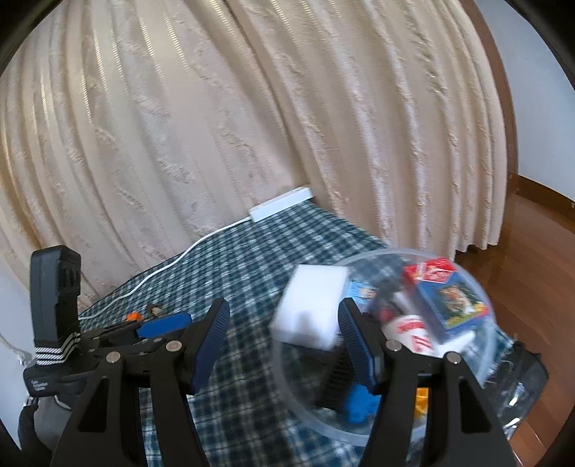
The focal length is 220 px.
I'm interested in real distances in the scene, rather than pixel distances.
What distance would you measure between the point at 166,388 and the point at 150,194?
567 mm

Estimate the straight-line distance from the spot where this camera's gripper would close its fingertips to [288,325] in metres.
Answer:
0.073

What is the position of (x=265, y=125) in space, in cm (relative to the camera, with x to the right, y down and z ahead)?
(-4.3, -30.3, 50.0)

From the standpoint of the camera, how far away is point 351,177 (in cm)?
57.0

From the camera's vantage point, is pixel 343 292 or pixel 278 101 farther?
pixel 278 101

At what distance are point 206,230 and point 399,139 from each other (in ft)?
2.091

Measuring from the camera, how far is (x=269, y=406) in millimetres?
180

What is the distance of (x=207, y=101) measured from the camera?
0.436 metres

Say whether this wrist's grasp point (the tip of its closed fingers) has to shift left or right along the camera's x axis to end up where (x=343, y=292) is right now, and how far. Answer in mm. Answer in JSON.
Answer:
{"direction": "right", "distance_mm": 57}

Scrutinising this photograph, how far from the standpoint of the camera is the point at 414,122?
1.619 ft

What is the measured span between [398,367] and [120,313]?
616mm

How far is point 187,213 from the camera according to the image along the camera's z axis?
21.70 inches

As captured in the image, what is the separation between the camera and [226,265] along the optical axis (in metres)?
0.449

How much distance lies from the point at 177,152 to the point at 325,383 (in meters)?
0.545

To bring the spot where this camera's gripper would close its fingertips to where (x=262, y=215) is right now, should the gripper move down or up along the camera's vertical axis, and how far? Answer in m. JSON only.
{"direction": "up", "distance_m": 0.114}

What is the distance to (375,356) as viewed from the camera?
2.69 inches

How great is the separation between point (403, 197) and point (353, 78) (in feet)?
1.436

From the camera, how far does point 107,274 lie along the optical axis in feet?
1.781

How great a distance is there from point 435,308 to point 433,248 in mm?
925

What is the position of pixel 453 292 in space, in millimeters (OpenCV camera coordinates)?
(157, 44, 154)

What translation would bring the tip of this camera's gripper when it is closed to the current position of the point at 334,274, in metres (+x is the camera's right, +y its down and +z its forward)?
(0.051, -0.006, 0.092)

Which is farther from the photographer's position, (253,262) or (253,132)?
(253,132)

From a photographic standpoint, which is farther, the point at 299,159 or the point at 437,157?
the point at 437,157

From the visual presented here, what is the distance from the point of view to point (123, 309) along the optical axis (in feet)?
1.504

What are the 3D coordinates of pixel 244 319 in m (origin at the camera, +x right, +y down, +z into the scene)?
(-0.055, 0.107, 0.300)

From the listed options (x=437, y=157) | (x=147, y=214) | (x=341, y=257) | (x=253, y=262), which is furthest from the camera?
(x=437, y=157)

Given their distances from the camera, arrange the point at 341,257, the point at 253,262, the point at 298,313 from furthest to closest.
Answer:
the point at 253,262, the point at 341,257, the point at 298,313
